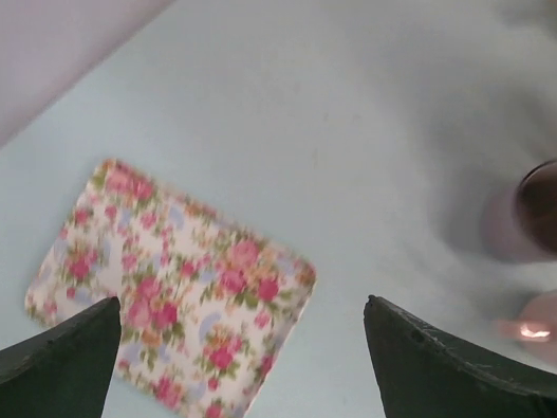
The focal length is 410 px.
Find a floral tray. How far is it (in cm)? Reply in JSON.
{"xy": [215, 295], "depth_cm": 47.1}
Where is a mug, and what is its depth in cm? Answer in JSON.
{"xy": [548, 327], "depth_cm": 32.9}
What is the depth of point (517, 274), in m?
0.427
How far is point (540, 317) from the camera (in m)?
0.364
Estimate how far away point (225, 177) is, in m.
0.484
